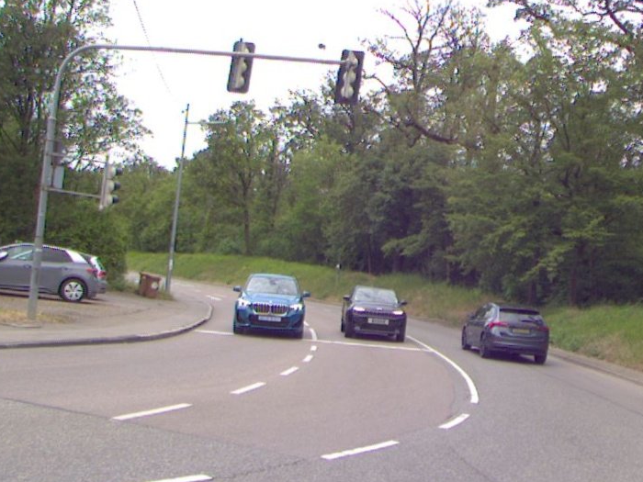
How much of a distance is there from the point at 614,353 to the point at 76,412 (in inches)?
752

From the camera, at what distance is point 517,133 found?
1541 inches

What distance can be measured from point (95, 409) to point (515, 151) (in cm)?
3161

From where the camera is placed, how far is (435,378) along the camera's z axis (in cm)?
1635

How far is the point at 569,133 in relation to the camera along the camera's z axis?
129 feet

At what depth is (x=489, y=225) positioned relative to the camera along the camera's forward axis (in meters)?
37.8

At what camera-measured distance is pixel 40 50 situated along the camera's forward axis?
36.7 metres

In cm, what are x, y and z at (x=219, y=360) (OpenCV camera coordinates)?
(-178, 204, 1621)

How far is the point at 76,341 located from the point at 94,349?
546 millimetres

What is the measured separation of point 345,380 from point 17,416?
23.3ft

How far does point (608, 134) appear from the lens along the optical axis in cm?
3694

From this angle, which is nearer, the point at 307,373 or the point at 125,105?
the point at 307,373

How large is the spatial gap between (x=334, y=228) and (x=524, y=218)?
31.7 metres

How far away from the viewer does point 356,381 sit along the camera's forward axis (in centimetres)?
1470

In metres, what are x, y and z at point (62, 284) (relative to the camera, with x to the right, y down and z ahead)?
(-7.42, 1.26, 27.26)

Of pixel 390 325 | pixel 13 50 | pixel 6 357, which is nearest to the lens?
pixel 6 357

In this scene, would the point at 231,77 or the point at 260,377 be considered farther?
the point at 231,77

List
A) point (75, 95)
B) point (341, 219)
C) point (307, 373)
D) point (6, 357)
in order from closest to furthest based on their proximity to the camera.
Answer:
point (6, 357) < point (307, 373) < point (75, 95) < point (341, 219)

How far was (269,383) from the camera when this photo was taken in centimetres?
1321

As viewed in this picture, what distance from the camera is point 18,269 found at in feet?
87.7

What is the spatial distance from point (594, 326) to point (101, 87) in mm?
21896

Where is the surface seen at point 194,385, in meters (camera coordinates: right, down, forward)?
(-1.67, 1.86, 12.22)

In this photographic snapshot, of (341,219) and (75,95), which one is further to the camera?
(341,219)
